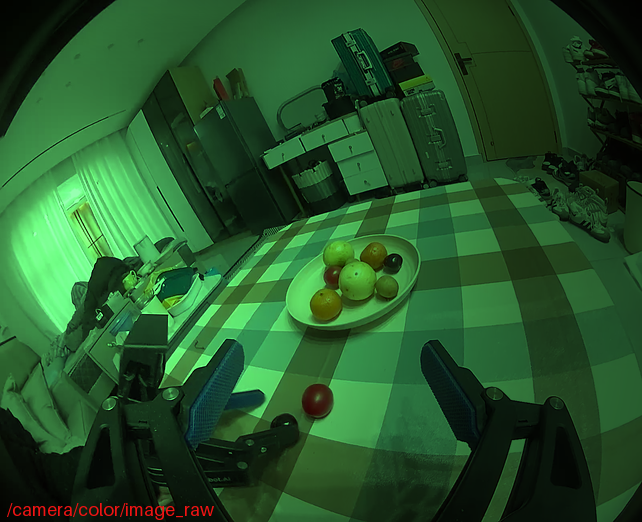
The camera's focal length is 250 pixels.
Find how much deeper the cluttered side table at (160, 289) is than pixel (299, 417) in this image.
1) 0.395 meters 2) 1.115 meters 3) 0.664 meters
3
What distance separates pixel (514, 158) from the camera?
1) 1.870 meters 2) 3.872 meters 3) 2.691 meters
1
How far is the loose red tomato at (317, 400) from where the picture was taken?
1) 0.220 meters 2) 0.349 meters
1
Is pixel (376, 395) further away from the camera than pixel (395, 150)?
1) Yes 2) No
2
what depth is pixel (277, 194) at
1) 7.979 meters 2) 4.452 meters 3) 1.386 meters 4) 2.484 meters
4
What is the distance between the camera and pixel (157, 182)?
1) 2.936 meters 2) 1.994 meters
1
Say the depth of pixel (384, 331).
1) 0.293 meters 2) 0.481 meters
1
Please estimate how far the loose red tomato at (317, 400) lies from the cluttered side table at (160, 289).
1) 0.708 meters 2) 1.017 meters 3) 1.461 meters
2
